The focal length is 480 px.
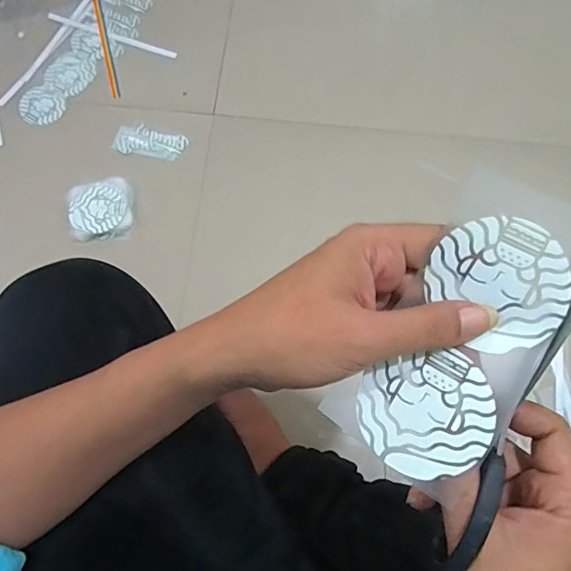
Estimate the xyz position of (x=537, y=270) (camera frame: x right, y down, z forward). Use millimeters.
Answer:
(122, -7, 226)

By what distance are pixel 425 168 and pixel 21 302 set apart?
49.3cm

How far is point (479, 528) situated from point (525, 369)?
0.080 m

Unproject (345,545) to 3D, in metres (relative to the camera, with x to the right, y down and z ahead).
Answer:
(0.061, 0.261, 0.471)

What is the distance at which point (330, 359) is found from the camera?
0.745 feet

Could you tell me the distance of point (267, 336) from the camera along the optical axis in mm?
230

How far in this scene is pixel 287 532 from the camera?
0.464 metres

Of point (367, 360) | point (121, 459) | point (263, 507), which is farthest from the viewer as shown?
point (263, 507)

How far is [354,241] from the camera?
0.238 m

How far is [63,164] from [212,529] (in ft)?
1.735

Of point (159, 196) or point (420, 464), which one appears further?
point (159, 196)

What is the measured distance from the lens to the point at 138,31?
76.1 centimetres

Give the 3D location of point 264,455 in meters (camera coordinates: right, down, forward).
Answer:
(-0.022, 0.183, 0.510)

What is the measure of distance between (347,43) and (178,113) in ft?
0.964

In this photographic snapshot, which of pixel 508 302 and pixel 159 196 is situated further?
pixel 159 196

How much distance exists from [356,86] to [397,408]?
631mm

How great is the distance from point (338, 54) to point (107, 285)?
538 mm

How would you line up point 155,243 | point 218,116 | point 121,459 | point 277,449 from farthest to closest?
point 218,116 > point 155,243 > point 277,449 > point 121,459

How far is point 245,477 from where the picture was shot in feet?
1.497

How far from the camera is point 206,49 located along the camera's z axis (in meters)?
0.742

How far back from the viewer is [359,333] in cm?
22.5

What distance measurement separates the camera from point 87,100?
2.385 feet
